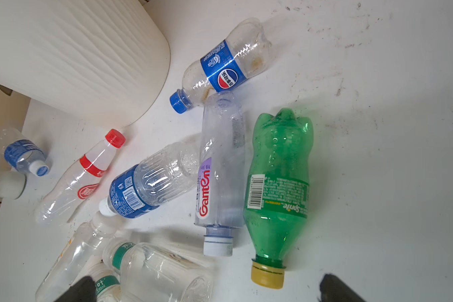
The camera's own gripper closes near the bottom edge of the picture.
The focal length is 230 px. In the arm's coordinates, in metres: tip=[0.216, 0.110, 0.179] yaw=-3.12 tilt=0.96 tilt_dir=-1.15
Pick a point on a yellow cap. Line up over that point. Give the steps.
Yellow cap: at (266, 275)
Going straight down, the gripper lands at: (277, 272)
Gap right in the image ~ -0.008 m
Gap up in the image ~ -0.003 m
Image right, in the arm's axes = (cos(yaw), sin(yaw)) = (cos(-3.12), sin(-3.12)) = (-1.000, -0.022)
Image up, in the arm's axes = (-sin(yaw), cos(yaw)) = (0.022, -1.000)
Move = gap right * image right + gap up * image up = -0.008 * (-1.000, -0.022) + (-0.003) * (0.022, -1.000) = (0.008, 0.003) m
Goal = tip + move = (0.216, 0.110) + (0.008, 0.003) = (0.224, 0.113) m
Length of the move = sqrt(0.008**2 + 0.003**2) = 0.009 m
Already lined up (within 0.02 m)? 0.009 < 0.02, so yes
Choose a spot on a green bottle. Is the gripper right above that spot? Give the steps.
Green bottle: at (275, 212)
Going straight down, the gripper lands at: (277, 272)
Gap right in the image ~ 0.008 m
Gap up in the image ~ 0.047 m
Image right, in the arm's axes = (cos(yaw), sin(yaw)) = (cos(-3.12), sin(-3.12)) = (-1.000, -0.022)
Image up, in the arm's axes = (-sin(yaw), cos(yaw)) = (0.022, -1.000)
Move = gap right * image right + gap up * image up = 0.008 * (-1.000, -0.022) + 0.047 * (0.022, -1.000) = (-0.007, -0.047) m
Goal = tip + move = (0.216, 0.110) + (-0.007, -0.047) = (0.209, 0.063) m
Length of the move = sqrt((-0.007)**2 + (-0.047)**2) = 0.048 m
Lined up (within 0.02 m)? 0.048 >= 0.02, so no
